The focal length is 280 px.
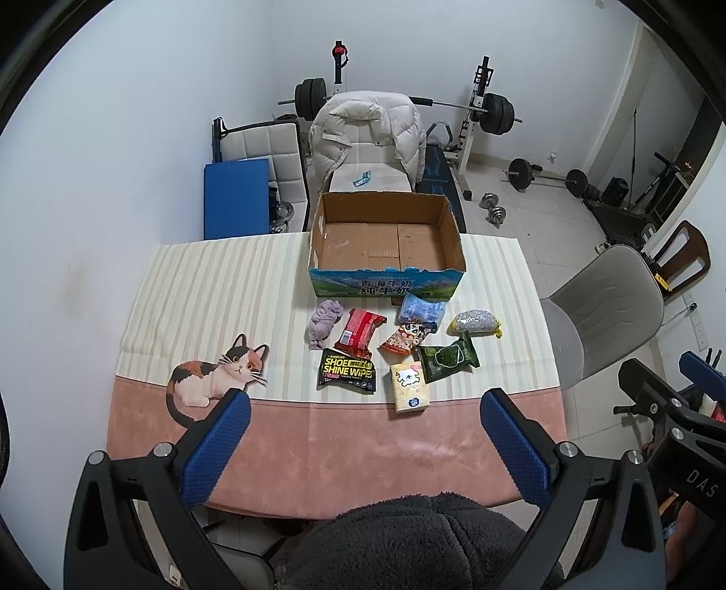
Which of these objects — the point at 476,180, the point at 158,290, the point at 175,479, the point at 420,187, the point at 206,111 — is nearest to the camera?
the point at 175,479

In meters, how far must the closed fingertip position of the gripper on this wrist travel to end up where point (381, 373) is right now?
0.448

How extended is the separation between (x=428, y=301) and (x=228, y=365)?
19.16 inches

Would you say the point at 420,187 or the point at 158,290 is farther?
the point at 420,187

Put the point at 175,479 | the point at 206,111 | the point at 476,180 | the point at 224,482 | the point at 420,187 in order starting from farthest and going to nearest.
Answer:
the point at 476,180
the point at 420,187
the point at 206,111
the point at 224,482
the point at 175,479

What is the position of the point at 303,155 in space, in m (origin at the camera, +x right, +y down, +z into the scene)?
(-0.265, -0.681, 1.087)

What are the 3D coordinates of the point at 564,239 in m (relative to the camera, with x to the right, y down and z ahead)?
(1.633, -0.567, 1.782)

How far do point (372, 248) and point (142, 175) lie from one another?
756 millimetres

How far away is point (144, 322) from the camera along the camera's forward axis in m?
0.609

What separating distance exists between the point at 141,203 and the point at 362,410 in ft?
2.835

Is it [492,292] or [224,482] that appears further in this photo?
[492,292]

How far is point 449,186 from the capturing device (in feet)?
5.635

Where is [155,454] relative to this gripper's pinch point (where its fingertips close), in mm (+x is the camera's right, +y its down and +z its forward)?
(-71, 15, -64)

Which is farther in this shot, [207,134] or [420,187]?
[420,187]

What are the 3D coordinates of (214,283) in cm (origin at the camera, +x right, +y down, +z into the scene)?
(-39.9, -6.9, 67.2)

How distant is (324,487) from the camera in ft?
1.488

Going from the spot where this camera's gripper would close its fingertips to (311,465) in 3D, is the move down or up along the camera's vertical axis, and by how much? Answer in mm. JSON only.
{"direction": "down", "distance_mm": 268}

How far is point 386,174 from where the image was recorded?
53.55 inches

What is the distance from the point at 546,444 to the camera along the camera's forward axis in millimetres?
72

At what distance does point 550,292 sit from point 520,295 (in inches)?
46.57

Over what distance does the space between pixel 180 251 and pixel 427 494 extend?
92.7 cm

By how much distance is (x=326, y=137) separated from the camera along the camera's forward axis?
124.0 centimetres

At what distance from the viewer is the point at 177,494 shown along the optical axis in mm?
54

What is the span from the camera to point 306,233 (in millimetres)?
755

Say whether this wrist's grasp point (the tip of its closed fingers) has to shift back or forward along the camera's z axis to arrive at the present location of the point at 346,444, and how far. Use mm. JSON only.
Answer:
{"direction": "forward", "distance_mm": 366}

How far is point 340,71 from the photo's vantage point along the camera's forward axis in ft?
4.281

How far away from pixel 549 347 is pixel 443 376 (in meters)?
0.316
